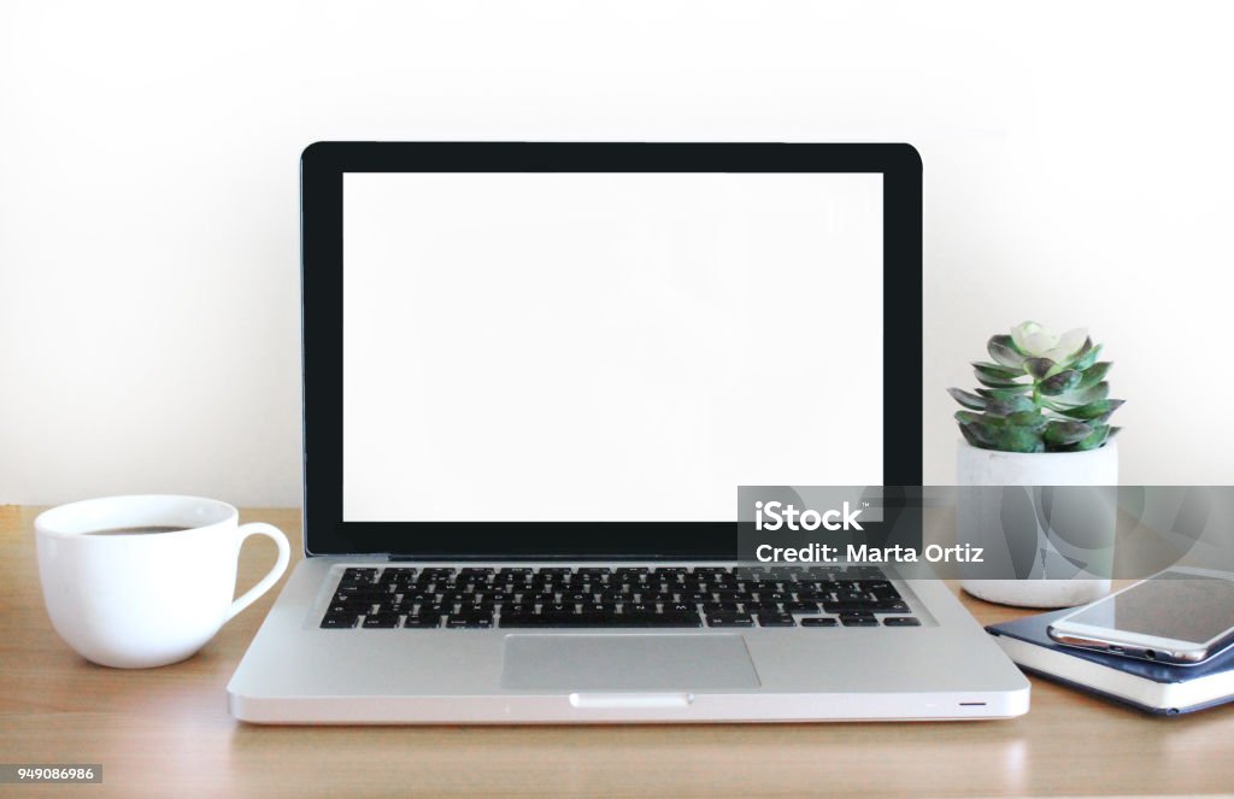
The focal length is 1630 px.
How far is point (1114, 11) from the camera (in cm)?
96.4
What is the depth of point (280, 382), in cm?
97.2
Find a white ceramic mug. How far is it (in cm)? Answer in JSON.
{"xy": [146, 575], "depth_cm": 69.8}
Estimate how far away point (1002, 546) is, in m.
0.819
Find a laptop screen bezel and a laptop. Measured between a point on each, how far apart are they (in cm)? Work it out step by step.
Laptop screen bezel: at (576, 157), depth ≈ 85.0 cm
Laptop: at (604, 439), depth ≈ 85.7 cm
Offset across the image ≈ 14.8 cm
Depth offset = 85.7 − 85.0 = 0.7 cm
Straight-line distance = √(offset across the image² + depth offset²) = √(14.8² + 0.7²) = 14.8 cm
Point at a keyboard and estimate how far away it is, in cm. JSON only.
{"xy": [617, 600], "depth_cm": 77.4}
